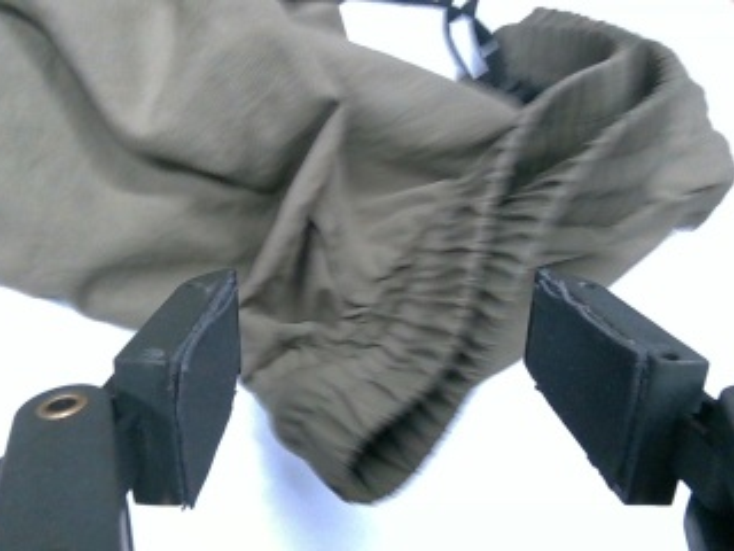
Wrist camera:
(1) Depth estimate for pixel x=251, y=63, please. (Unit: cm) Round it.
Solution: 19 centimetres
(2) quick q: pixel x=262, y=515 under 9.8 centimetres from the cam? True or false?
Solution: false
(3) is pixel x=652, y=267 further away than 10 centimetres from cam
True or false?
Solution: true
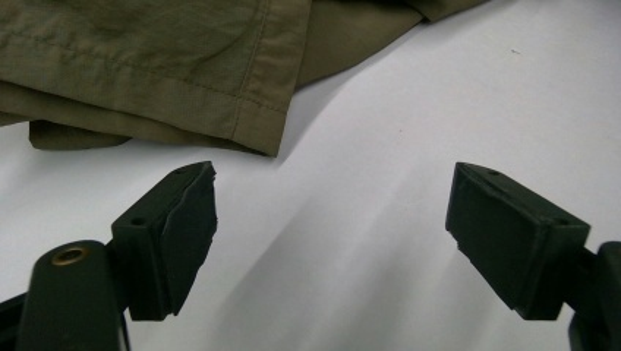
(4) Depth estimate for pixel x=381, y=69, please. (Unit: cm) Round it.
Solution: 18 centimetres
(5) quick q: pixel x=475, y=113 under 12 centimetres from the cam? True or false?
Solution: false
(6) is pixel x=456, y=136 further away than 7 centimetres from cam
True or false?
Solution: true
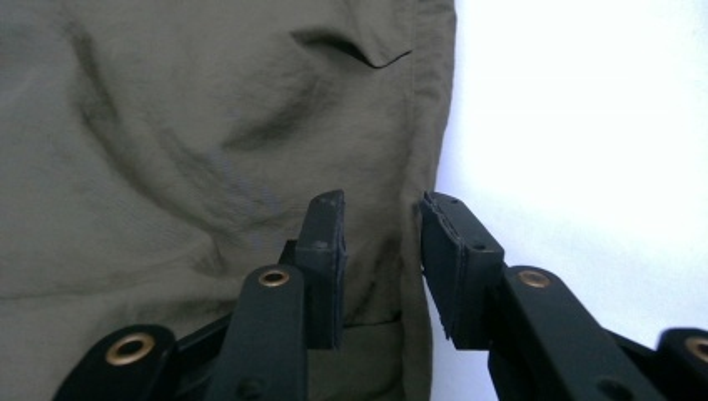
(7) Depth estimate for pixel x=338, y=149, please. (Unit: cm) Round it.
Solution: 16 centimetres
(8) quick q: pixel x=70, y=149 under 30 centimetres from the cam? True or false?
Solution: true
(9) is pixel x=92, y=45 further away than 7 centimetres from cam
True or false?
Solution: true
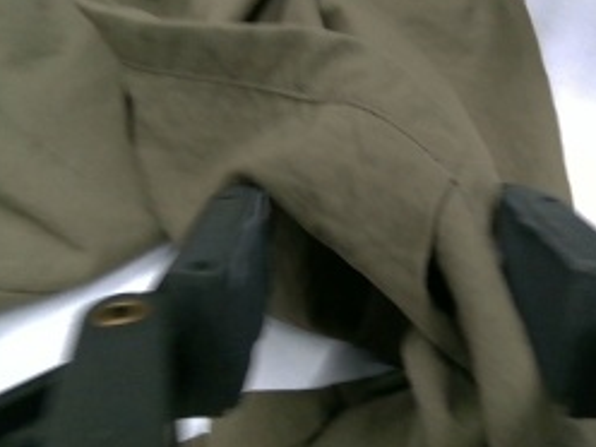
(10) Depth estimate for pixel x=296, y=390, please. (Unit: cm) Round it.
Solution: 11 centimetres
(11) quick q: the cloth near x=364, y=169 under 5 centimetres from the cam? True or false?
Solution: false
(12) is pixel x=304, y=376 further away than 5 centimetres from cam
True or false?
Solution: true
